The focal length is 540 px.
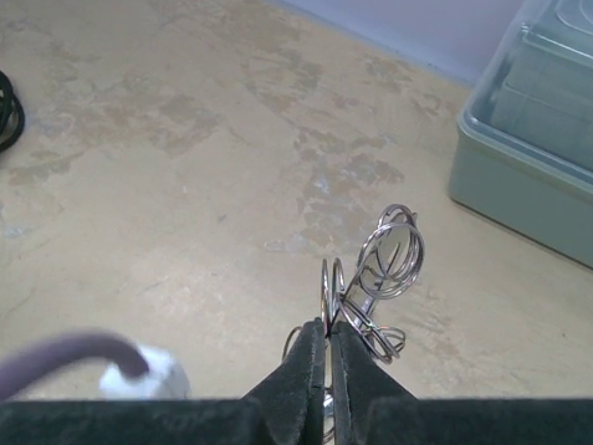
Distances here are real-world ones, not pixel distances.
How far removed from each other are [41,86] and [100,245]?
9.57 inches

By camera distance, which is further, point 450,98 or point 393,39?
point 393,39

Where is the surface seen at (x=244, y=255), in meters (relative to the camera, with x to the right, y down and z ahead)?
(-0.048, 0.031, 0.512)

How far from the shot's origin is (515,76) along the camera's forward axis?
0.42 meters

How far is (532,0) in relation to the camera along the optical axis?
0.43 m

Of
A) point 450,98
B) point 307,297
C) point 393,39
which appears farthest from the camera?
point 393,39

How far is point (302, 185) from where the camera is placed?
1.850 feet

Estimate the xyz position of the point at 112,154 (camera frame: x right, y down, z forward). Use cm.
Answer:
(-19.2, -7.1, 58.0)

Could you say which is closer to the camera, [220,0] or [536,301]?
[536,301]

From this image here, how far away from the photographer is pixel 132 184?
55.7 cm

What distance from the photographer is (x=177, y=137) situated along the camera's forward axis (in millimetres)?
598

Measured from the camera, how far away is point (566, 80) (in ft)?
1.32

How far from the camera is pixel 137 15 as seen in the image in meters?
0.72

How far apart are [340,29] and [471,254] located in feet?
1.23

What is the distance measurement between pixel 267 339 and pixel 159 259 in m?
0.13

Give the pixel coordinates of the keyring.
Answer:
(384,257)

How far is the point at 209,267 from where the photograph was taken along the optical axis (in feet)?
1.65

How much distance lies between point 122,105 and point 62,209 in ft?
0.50
